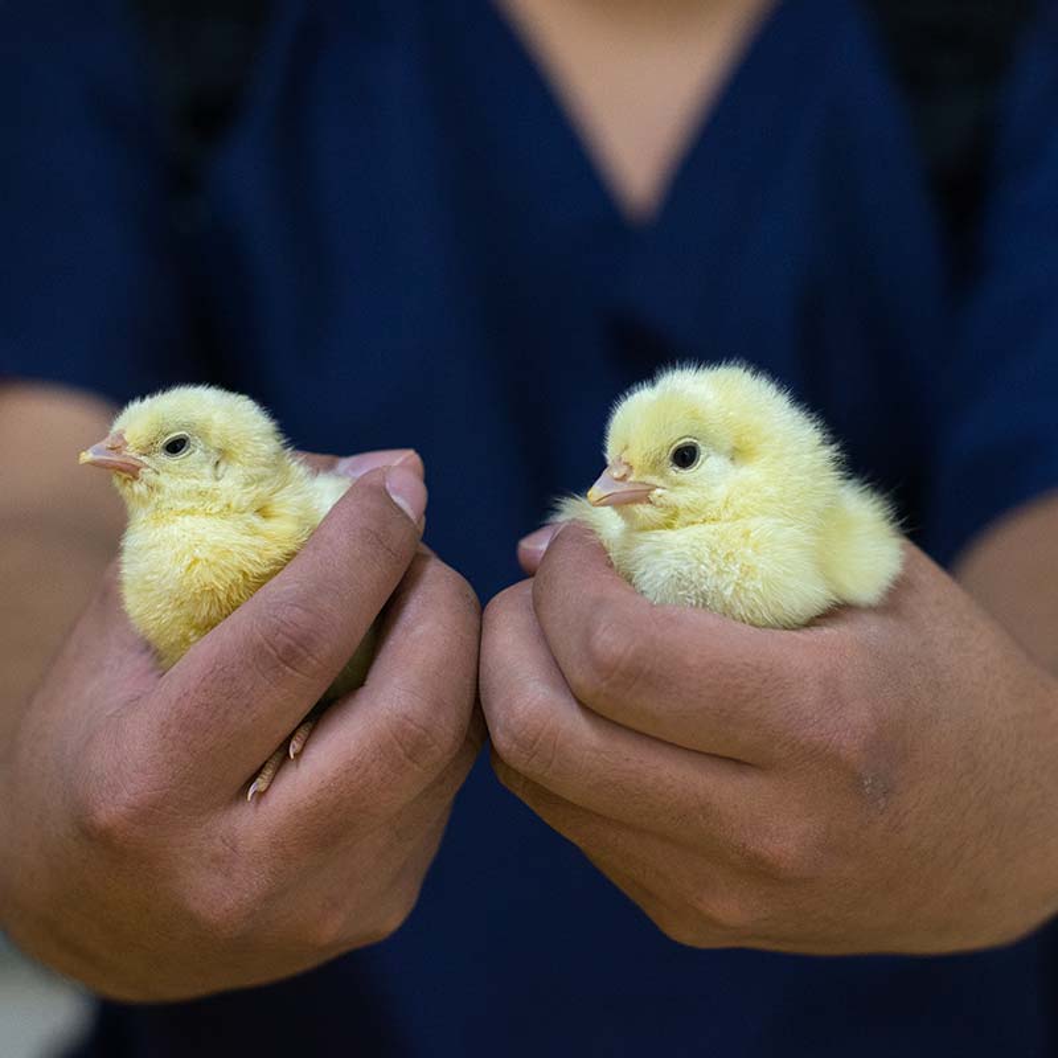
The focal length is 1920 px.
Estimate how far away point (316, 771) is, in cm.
35.2
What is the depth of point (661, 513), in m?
0.376
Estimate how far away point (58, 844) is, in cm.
37.8
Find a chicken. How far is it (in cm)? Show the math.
Pixel: (212, 521)
Edge pixels: (172, 390), (267, 787)
Size in the image = √((267 - 172)² + (787 - 390)²) = 408 px
Physical size ≈ 8.0 cm
Depth = focal length · physical size / size in the image = 1920 · 8.0 / 408 = 37.6 cm
